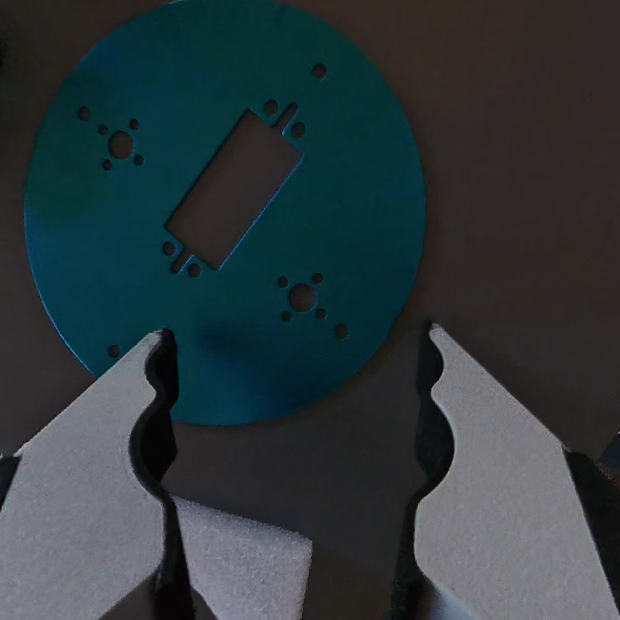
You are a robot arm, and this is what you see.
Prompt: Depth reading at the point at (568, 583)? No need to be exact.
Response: 67 mm

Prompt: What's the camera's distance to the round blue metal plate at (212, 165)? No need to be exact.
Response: 164 mm

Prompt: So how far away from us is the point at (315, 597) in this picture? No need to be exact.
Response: 158 mm

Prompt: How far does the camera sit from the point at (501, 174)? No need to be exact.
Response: 152 mm

